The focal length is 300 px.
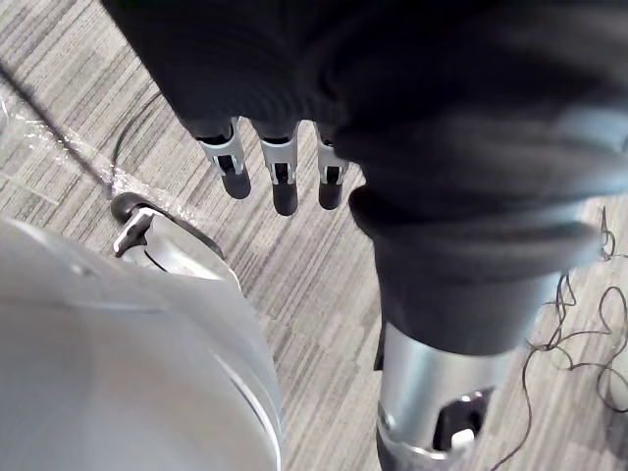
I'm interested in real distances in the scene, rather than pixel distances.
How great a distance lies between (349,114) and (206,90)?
0.114 feet

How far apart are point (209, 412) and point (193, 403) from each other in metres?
0.01

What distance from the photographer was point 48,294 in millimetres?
109

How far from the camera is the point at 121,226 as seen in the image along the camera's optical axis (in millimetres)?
507

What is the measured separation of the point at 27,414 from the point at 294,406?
24.36 inches

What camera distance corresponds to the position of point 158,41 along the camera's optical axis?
0.192ft

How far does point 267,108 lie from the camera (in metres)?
0.07

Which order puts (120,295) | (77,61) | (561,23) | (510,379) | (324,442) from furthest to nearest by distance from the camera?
(510,379)
(324,442)
(77,61)
(120,295)
(561,23)

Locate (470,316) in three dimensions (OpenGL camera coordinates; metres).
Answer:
(0.032, -0.015, -0.064)

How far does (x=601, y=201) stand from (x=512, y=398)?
0.77 meters

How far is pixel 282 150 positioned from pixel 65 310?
0.10 m

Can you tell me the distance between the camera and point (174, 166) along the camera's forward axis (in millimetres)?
535

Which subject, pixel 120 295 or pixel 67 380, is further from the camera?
pixel 120 295

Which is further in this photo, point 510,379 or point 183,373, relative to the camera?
point 510,379

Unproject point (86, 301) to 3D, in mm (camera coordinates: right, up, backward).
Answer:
(-94, -22, -120)

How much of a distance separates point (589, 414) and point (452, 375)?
1437mm

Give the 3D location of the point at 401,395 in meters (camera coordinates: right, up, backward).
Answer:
(0.021, -0.040, -0.080)

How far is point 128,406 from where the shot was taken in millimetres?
108

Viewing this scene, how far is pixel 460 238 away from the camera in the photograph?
0.06 metres

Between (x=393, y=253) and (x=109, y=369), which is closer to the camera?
(x=393, y=253)

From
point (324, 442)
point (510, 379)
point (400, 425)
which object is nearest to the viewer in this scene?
point (400, 425)

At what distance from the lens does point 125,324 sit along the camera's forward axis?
12.8 centimetres

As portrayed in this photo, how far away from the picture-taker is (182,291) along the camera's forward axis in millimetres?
191
